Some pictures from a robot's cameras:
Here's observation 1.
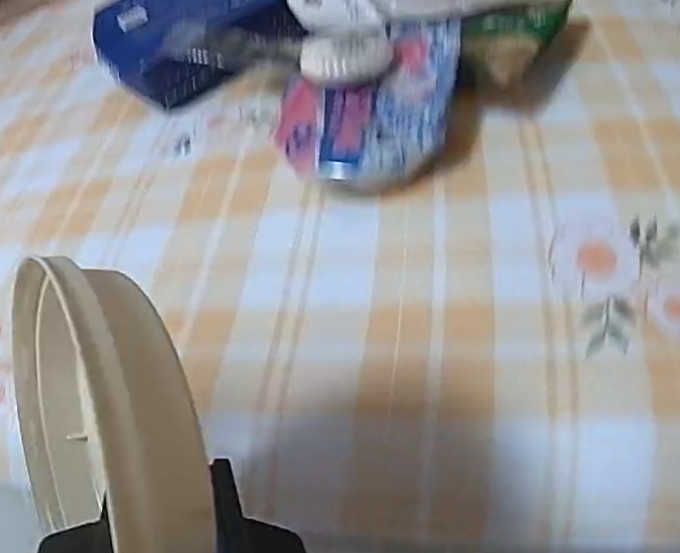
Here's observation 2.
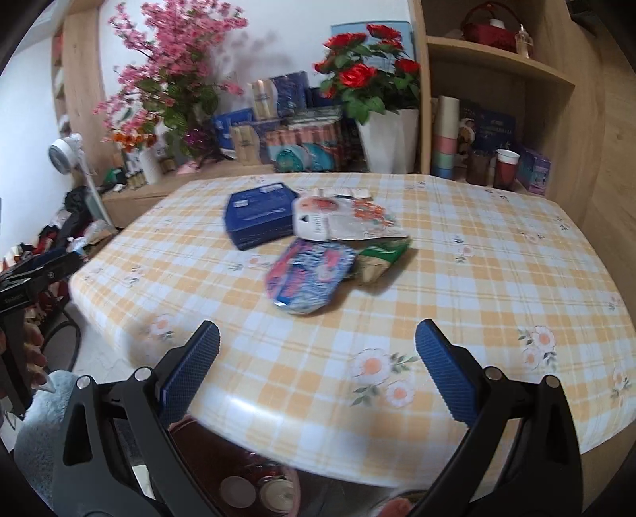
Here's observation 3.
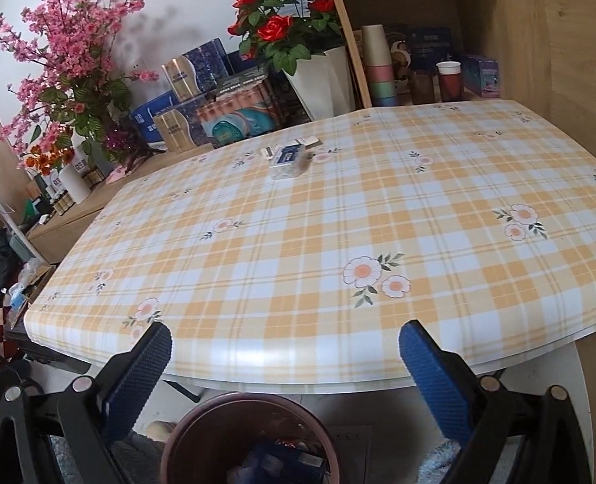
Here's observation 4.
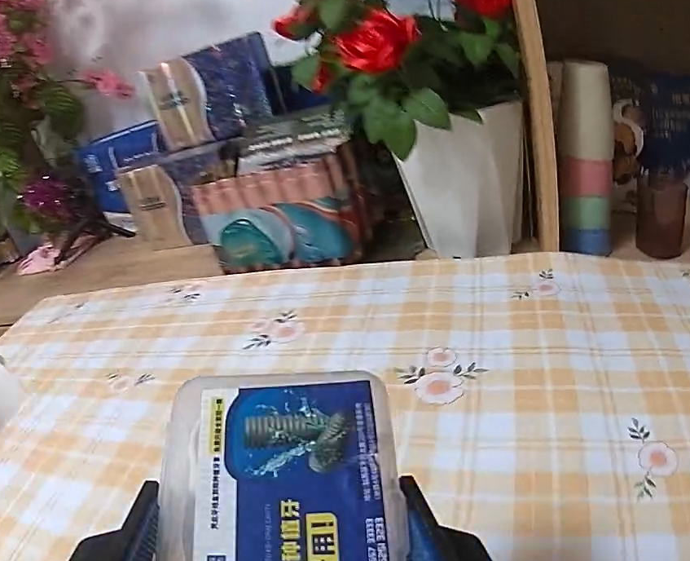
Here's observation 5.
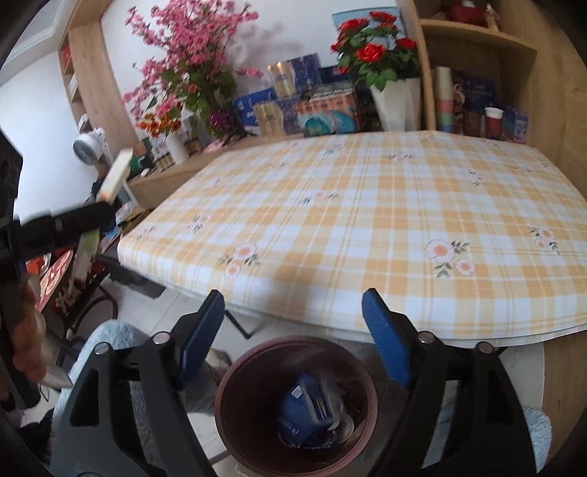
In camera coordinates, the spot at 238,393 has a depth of 33 cm.
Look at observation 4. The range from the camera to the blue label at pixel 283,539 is 9 cm.
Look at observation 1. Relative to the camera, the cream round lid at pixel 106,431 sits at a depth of 8 cm.
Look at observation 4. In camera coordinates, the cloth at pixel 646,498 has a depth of 25 cm.
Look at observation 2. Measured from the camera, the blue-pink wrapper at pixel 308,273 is 29 cm away.
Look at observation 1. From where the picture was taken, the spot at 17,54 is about 57 cm away.
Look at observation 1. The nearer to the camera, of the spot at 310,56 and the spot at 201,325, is the spot at 201,325.
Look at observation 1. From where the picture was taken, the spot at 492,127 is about 29 cm away.
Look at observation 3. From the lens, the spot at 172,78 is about 77 cm away.
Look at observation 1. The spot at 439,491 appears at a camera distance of 19 cm.
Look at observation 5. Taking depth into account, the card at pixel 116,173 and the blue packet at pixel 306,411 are 54 cm apart.
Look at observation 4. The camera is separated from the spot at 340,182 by 60 cm.
